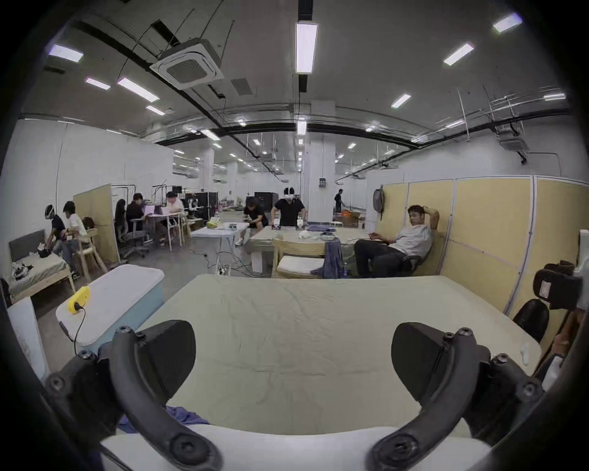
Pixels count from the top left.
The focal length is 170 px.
how much farther point (339, 153) is than point (198, 280) (feet) = 21.8
true distance point (339, 153) to point (214, 143) (feet) = 19.3
point (261, 167) distance from lens (feet) = 24.8
point (176, 222) / point (261, 167) distance (feet) = 17.0
